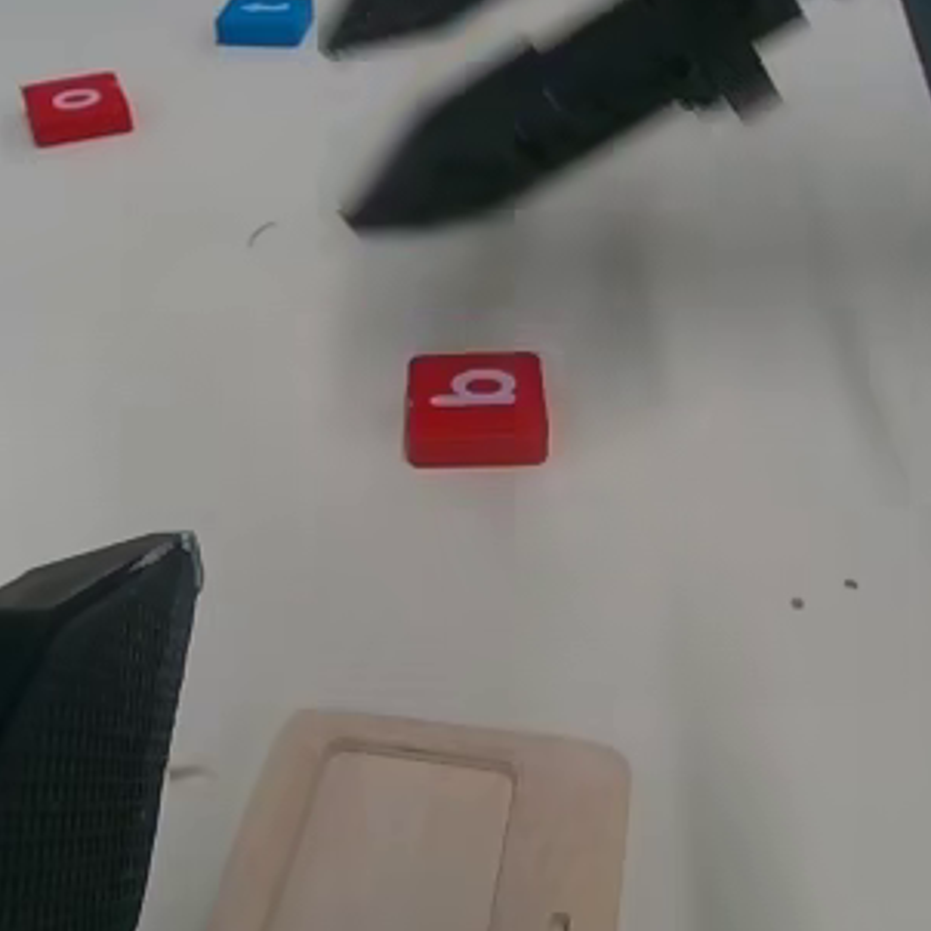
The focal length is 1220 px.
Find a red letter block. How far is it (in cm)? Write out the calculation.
Pixel: (476, 411)
Edge pixels: (408, 410), (544, 410)
Size in the image = 544 − 408 = 136 px
Physical size ≈ 3.0 cm
Depth = focal length × physical size ÷ size in the image = 1220 × 3.0 ÷ 136 = 26.9 cm
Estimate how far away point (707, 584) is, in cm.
23.8
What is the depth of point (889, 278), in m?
0.32
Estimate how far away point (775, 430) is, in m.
0.27
